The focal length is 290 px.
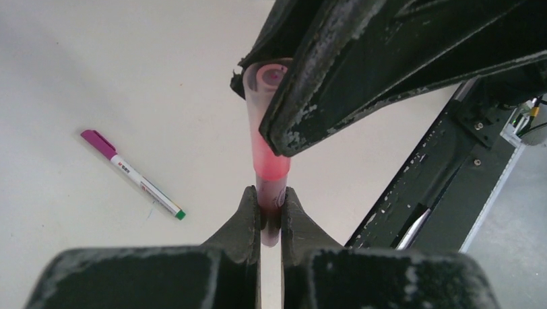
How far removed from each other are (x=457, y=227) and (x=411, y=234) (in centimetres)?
7.0

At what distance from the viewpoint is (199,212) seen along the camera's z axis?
323 mm

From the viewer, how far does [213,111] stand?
0.35 m

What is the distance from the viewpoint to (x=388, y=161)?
0.39 metres

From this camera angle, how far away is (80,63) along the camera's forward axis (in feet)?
1.10

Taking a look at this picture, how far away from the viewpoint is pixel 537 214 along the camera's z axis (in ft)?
1.35

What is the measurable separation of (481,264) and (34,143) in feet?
1.83

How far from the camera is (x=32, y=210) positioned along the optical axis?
0.958 ft

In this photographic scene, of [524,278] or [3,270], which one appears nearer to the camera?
[3,270]

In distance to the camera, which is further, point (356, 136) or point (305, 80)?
point (356, 136)

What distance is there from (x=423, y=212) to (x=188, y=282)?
40.6 centimetres

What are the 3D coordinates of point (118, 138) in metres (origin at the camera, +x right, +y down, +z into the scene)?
(-0.174, -0.018, 0.324)

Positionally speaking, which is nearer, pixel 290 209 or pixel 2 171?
pixel 290 209

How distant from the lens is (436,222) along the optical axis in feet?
1.23

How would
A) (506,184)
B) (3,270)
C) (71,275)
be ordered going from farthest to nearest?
(506,184) → (3,270) → (71,275)

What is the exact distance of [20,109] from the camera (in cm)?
31.2

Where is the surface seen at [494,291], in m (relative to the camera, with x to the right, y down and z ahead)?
(0.290, 0.180, 0.372)

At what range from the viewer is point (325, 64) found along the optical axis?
6.2 cm

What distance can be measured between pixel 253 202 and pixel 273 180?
19mm

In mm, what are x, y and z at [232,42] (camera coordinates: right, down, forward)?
(-54, -146, 381)

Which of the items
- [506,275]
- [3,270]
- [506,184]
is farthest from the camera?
[506,184]

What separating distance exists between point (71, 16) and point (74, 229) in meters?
0.25

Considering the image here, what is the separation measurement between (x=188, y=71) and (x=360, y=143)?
0.24 meters
